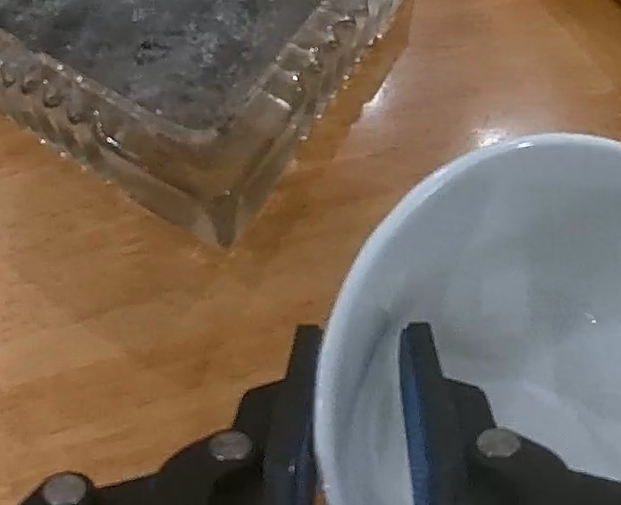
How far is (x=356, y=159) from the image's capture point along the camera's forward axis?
0.586 ft

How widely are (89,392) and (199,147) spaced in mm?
77

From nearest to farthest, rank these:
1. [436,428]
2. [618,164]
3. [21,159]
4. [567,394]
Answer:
[436,428], [618,164], [567,394], [21,159]

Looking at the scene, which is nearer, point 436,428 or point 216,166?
point 436,428

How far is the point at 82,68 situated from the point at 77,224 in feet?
0.181

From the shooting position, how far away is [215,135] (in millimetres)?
126

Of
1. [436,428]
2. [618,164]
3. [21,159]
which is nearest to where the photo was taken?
[436,428]

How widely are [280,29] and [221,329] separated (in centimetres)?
10.7

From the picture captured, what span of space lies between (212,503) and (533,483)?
47 mm

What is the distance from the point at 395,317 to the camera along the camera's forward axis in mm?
130

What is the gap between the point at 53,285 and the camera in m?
0.154

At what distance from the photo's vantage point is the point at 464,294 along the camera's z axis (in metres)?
0.143

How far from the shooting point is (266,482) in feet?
0.264

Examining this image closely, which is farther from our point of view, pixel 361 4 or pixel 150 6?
pixel 150 6

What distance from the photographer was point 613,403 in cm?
13.7

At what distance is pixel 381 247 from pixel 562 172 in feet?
0.187

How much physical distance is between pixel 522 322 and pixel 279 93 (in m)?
0.091

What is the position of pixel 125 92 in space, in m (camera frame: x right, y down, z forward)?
(-0.062, -0.051, 0.169)

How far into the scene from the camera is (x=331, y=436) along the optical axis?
0.086 metres

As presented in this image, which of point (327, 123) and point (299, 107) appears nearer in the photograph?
point (299, 107)

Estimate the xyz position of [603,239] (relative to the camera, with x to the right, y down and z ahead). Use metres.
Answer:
(0.079, -0.002, 0.134)

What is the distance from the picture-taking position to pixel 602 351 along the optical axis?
141 millimetres

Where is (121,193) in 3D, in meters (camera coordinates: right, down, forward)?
(-0.060, -0.018, 0.167)
